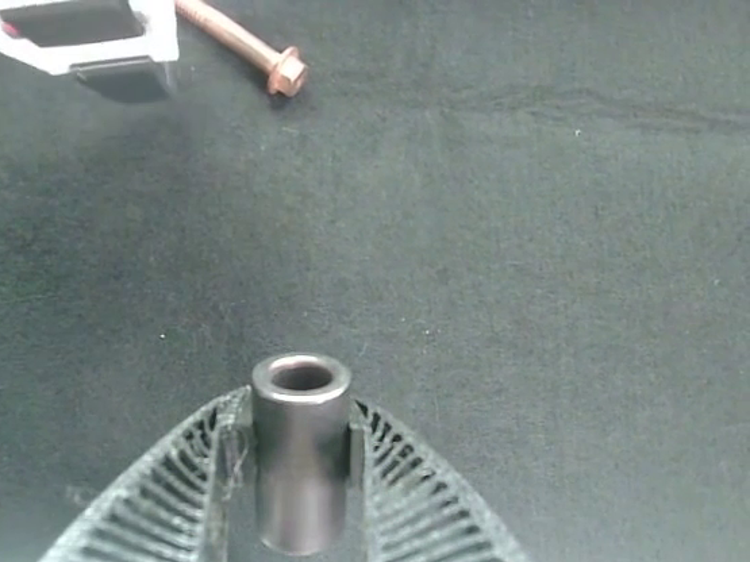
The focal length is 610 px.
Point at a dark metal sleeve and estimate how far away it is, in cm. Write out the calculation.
Position in the image: (300, 453)
Endpoints: (301, 353), (301, 554)
Size in pixels = 554 - 353 = 201 px
Real size ≈ 4.3 cm
Distance = focal length * real size / size in pixels = 610 * 4.3 / 201 = 13.0 cm
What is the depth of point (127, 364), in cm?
23.6
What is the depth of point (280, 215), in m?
0.253
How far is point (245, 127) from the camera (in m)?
0.256
